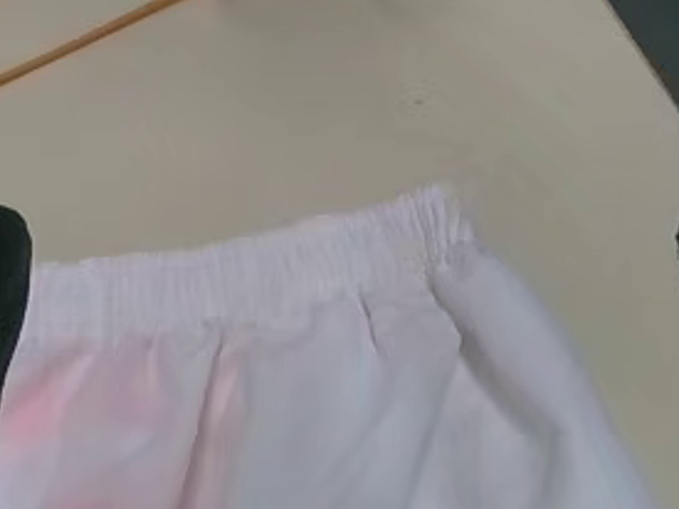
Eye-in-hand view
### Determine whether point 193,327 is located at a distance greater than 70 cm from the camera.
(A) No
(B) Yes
A

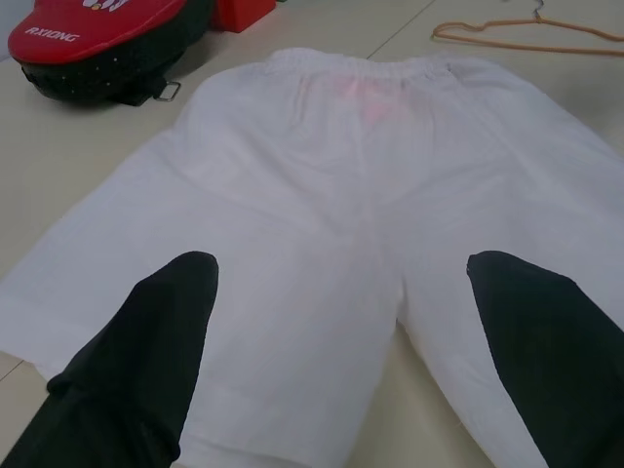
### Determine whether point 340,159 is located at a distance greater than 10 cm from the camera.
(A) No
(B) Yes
B

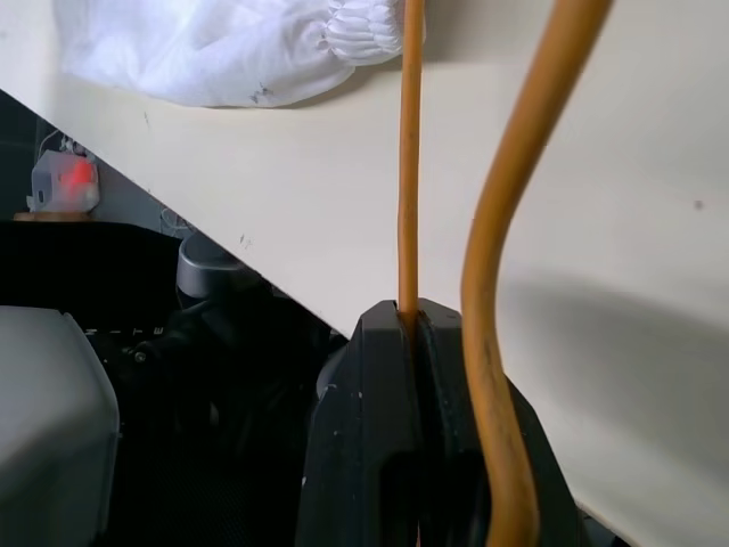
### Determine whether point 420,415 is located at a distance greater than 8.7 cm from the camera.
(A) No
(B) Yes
A

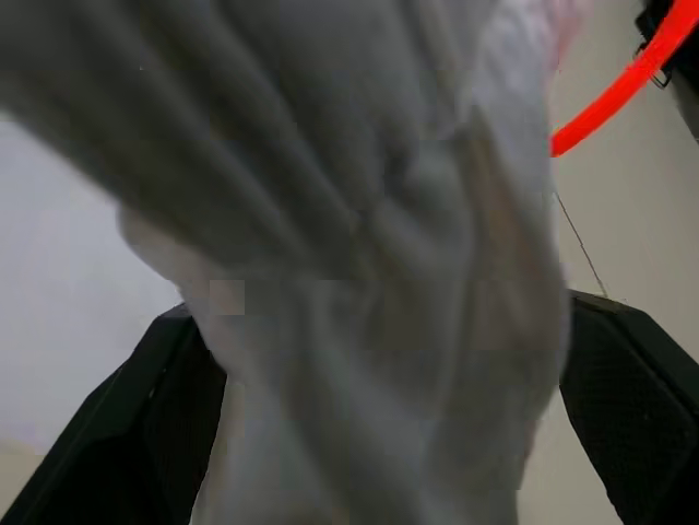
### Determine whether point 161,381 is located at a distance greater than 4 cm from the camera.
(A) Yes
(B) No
A

